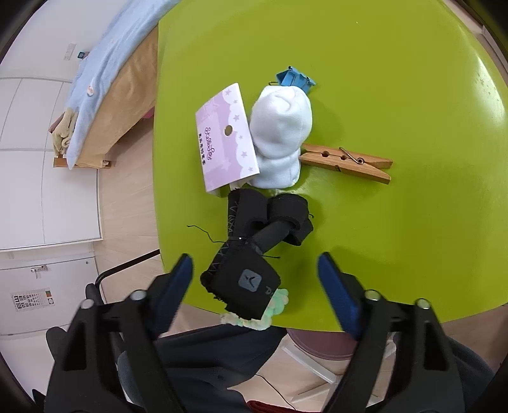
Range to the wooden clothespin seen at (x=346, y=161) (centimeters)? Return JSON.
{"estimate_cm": 10.5}

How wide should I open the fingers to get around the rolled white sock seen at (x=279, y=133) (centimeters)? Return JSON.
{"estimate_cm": 3.2}

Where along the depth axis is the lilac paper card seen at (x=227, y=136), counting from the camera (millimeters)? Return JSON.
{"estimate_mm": 112}

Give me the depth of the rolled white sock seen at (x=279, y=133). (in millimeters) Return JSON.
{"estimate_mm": 96}

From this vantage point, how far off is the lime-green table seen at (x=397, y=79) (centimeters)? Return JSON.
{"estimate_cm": 8.8}

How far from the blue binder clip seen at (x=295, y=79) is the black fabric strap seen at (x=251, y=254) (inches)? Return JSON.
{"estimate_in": 4.5}

